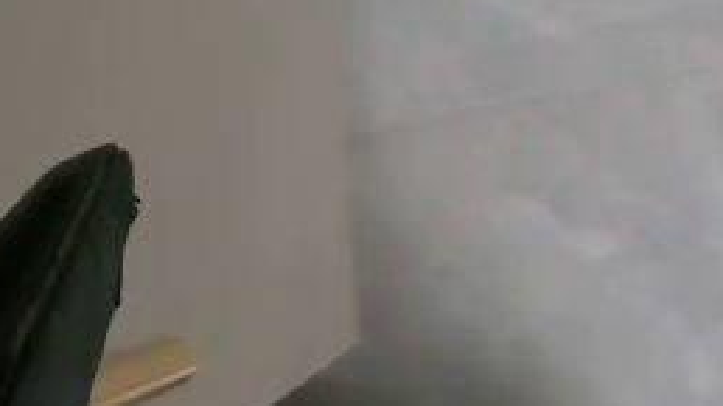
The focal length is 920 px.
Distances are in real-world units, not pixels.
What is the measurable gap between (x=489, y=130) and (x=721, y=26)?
19.8 centimetres

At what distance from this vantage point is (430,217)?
721 mm

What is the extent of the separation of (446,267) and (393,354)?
0.260 feet

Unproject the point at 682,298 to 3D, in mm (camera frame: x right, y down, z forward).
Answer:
(250, 74, 698)

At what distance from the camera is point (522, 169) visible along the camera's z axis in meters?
0.71

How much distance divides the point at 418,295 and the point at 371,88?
0.17 metres

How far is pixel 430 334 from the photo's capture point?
0.71m

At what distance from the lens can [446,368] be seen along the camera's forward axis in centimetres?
71.1

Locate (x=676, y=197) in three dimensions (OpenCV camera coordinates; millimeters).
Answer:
(246, -5, 702)

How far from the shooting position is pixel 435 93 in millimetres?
726

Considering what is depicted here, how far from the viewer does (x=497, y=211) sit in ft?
2.34

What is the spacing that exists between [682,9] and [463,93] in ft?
0.60

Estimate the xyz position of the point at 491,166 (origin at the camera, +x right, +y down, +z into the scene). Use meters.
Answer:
(0.104, -0.029, 0.716)

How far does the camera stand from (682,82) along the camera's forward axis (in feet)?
2.31

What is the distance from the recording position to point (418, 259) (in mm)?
721

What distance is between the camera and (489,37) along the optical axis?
72.3cm
